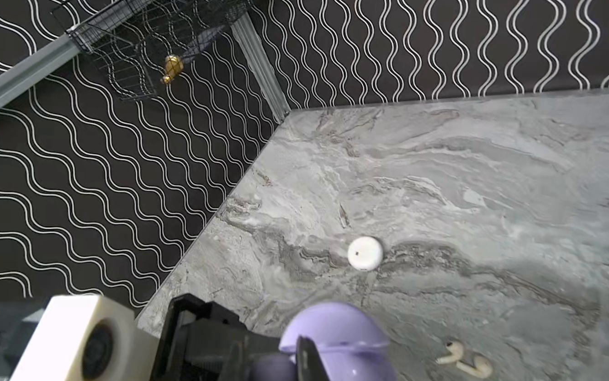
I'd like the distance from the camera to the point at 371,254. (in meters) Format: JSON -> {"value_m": 0.438}
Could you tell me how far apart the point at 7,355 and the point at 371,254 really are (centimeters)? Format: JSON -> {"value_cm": 39.4}
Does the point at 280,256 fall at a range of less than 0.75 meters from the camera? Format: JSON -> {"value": true}
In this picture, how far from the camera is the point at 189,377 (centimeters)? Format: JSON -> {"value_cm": 15.2}
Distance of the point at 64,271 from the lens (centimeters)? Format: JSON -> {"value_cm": 48.5}
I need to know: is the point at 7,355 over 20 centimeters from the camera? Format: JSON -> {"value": false}
